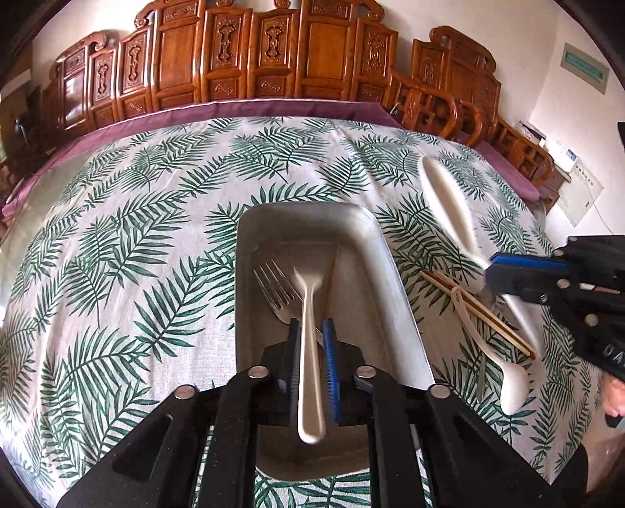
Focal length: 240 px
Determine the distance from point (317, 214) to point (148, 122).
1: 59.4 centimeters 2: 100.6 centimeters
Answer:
2
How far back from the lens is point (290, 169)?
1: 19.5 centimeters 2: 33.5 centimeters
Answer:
2
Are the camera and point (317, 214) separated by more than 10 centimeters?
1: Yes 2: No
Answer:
1
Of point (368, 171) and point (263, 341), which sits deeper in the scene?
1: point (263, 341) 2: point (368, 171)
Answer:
2
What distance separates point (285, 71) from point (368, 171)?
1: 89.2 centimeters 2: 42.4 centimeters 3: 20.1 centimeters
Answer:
1
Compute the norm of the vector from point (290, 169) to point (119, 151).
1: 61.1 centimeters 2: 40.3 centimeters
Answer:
2
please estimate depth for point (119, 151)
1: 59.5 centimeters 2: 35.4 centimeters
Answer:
2
